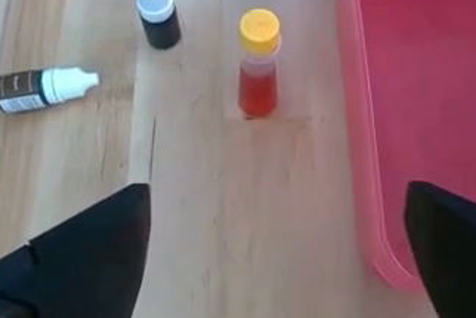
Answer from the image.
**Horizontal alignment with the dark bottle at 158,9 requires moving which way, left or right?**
left

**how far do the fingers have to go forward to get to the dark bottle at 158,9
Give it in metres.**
0.139 metres

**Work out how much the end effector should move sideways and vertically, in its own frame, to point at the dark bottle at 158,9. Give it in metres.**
0.052 metres to the left / 0.026 metres up

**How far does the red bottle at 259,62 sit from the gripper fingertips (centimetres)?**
10.0 centimetres

